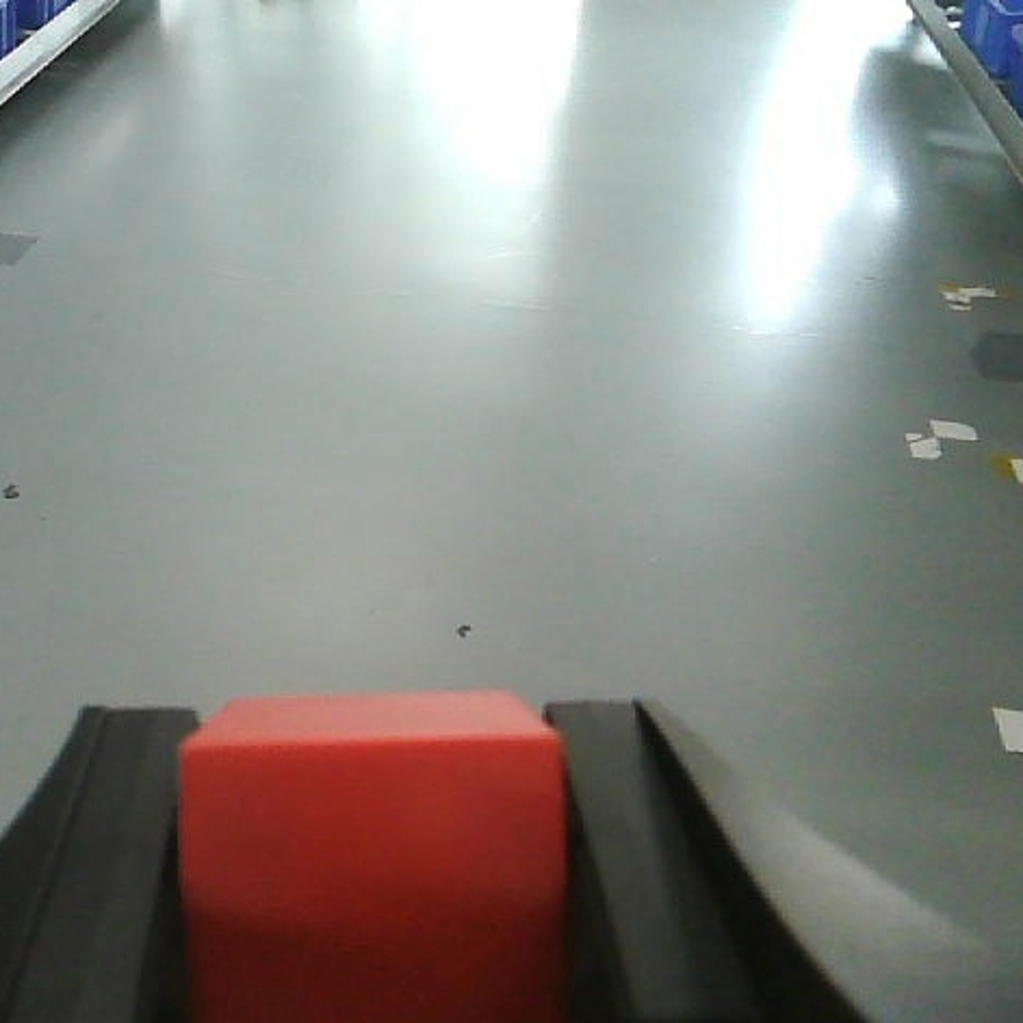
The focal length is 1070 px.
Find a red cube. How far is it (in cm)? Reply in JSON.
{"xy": [373, 835], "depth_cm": 9.2}
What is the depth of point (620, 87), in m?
3.160
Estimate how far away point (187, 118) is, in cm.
294.4
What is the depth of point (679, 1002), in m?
0.079
